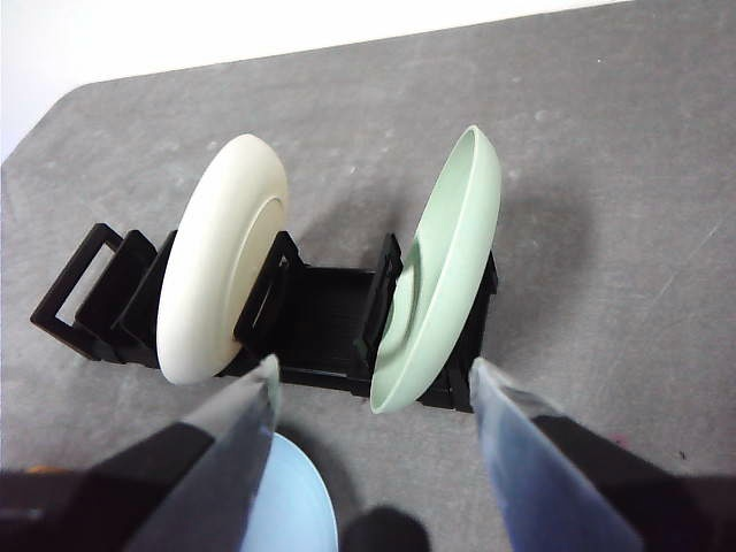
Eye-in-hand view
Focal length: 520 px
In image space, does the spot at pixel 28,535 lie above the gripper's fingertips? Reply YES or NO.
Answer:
NO.
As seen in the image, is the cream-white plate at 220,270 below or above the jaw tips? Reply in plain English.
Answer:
In the image, the cream-white plate at 220,270 is above the jaw tips.
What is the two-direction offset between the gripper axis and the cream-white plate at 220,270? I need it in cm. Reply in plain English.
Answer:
In the gripper's frame, pointing the fingers straight at the cream-white plate at 220,270 calls for a shift of 9.9 centimetres to the left and 4.5 centimetres down.
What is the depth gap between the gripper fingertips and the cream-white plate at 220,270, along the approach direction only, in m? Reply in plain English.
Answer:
The approach-axis offset between the TCP and the cream-white plate at 220,270 is 0.193 metres.
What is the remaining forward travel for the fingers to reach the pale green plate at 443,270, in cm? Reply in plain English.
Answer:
Looking down the gripper's axis, the fingertips are behind the pale green plate at 443,270 by 12.2 centimetres.
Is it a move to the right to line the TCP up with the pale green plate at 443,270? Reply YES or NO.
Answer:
YES
